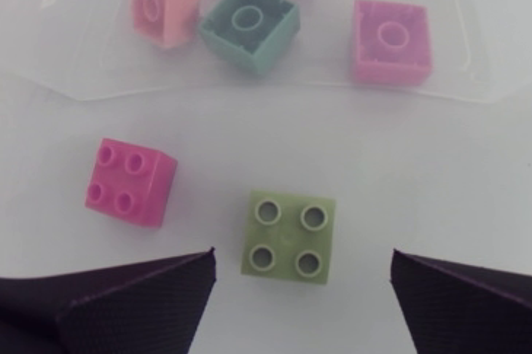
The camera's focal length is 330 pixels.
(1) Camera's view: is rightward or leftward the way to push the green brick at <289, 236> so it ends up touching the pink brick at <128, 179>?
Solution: leftward
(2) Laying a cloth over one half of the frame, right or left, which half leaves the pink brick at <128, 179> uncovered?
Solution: right
